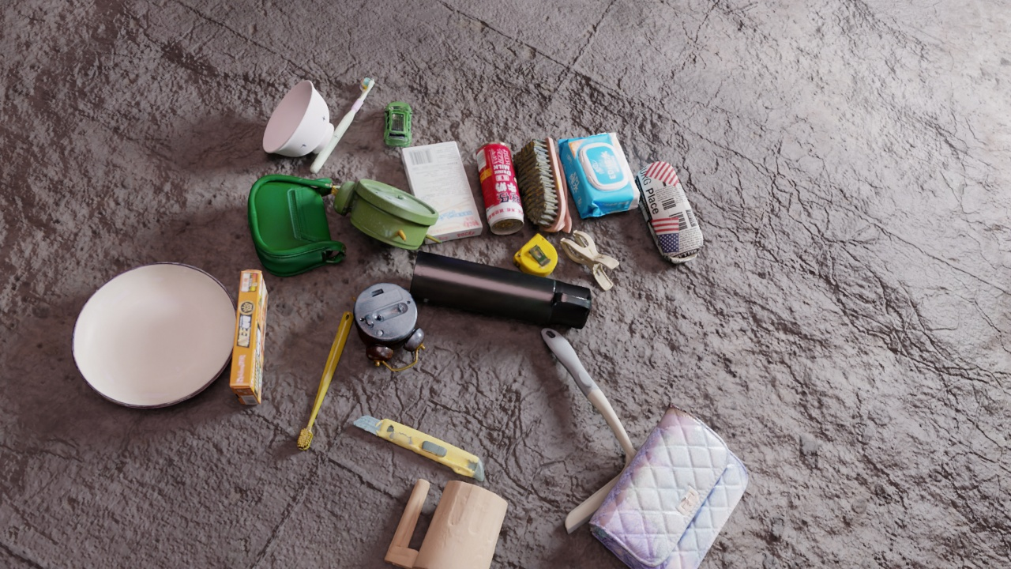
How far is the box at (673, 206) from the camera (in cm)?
109.1
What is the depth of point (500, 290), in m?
0.947
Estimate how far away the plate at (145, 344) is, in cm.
90.5
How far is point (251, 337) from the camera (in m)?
0.891
